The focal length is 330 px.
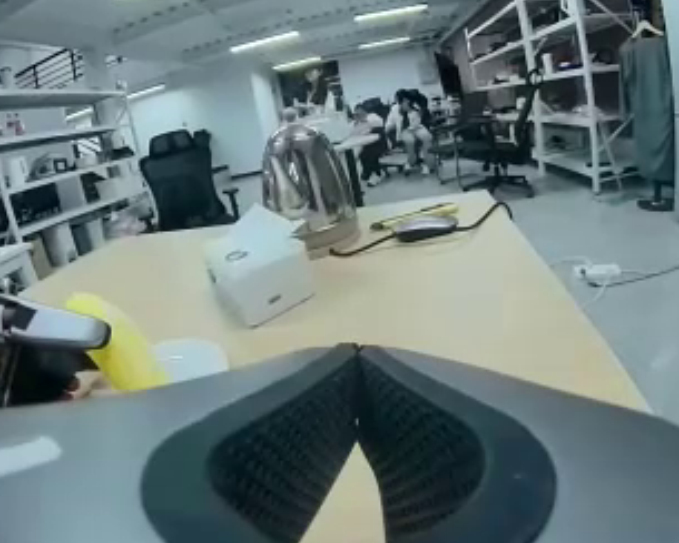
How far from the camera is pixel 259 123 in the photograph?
4.426m

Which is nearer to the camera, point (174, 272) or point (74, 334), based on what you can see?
point (74, 334)

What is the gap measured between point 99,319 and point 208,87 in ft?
16.856

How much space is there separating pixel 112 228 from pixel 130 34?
2.645 meters

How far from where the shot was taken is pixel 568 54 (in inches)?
95.91

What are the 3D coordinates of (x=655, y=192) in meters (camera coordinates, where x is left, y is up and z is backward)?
(-2.164, 0.417, -1.736)

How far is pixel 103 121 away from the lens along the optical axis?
364.8 centimetres

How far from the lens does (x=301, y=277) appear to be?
1.329 ft

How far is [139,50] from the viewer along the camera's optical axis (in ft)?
12.562

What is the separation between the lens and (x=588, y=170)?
220.5cm

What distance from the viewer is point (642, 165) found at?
1711 mm

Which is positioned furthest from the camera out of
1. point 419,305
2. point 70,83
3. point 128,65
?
point 70,83

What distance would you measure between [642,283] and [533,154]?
239.9 cm

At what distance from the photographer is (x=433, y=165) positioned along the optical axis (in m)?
3.977

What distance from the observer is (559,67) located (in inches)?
88.31

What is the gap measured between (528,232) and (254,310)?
2.138 metres

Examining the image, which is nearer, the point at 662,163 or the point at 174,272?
the point at 174,272

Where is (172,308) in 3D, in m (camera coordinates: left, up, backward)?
(0.231, -0.058, -0.463)

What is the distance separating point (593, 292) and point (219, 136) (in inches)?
189.75

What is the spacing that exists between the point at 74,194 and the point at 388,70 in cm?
553.1

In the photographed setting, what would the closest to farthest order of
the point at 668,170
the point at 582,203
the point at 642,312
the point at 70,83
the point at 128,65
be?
the point at 642,312 → the point at 668,170 → the point at 582,203 → the point at 128,65 → the point at 70,83

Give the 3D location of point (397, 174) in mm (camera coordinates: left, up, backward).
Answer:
(-754, 1246, -4235)

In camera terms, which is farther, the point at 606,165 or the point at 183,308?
the point at 606,165
